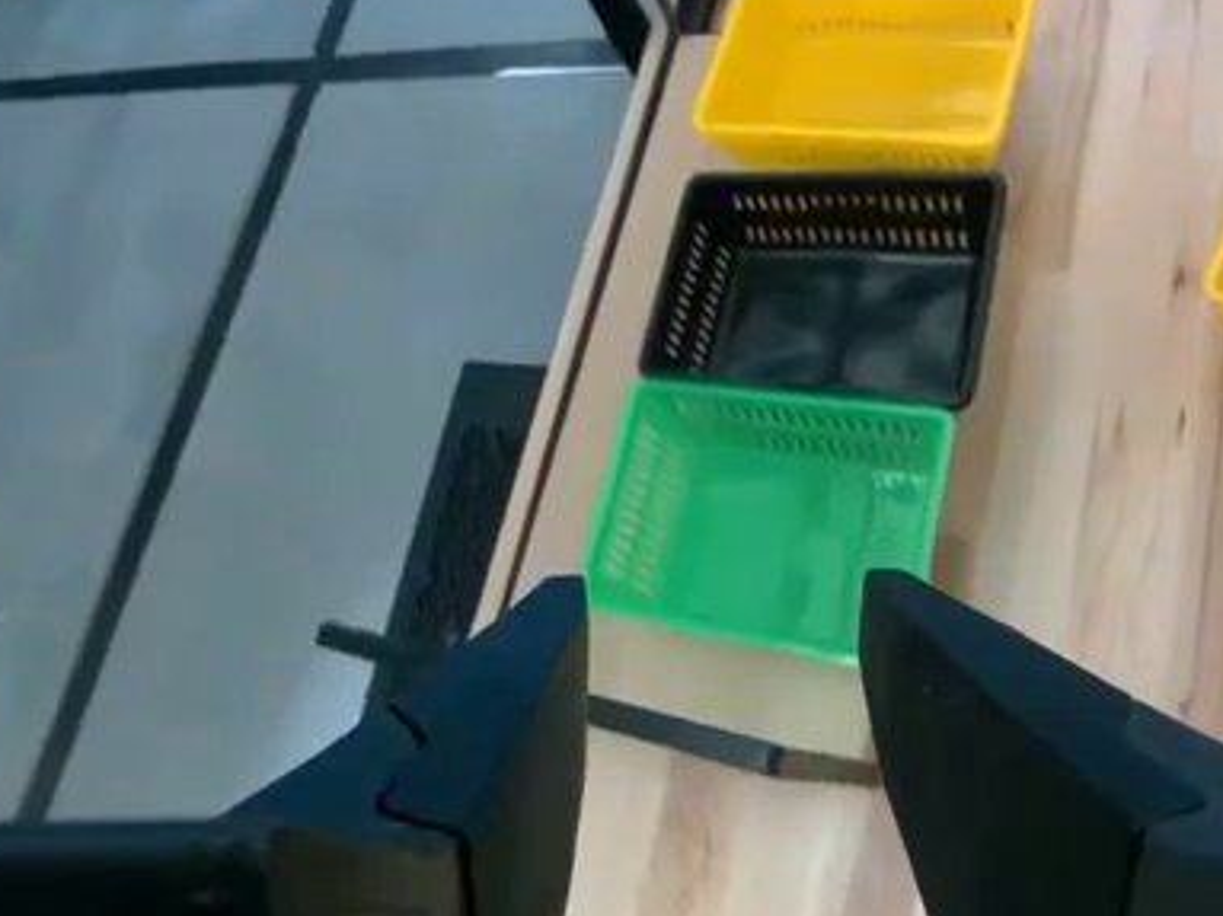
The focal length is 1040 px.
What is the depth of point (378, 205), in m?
1.98
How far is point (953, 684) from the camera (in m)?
0.08
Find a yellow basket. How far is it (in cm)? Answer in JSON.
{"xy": [876, 43], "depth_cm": 56.9}
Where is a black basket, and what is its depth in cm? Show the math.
Location: (825, 285)
Endpoints: (670, 257), (987, 293)
Size in the image = sqrt((987 - 670)^2 + (293 - 257)^2) = 319 px
Actual size: about 15.7 cm
Distance from the camera = focal length * actual size / size in the image = 1040 * 15.7 / 319 = 51.2 cm
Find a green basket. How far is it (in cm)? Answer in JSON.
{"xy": [777, 489], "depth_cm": 51.8}
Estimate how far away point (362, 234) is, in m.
1.98
